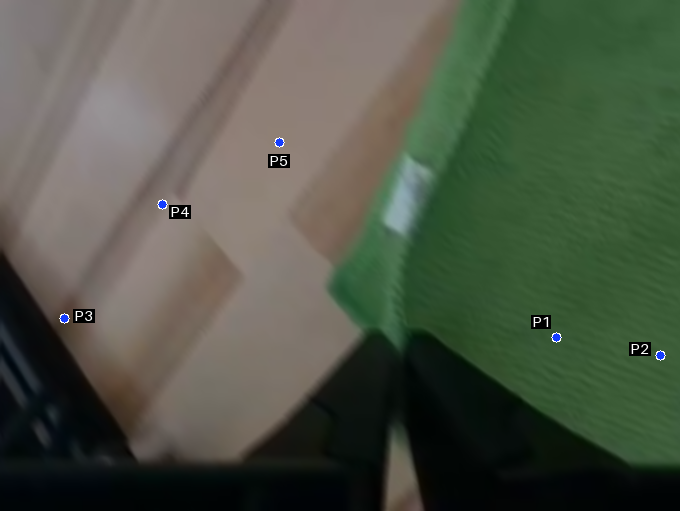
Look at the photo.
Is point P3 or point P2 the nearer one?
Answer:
point P2
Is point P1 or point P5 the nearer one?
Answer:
point P1
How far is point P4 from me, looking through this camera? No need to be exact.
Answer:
210 millimeters
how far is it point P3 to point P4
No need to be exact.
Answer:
77 millimeters
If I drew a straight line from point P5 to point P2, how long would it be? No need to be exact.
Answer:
127 millimeters
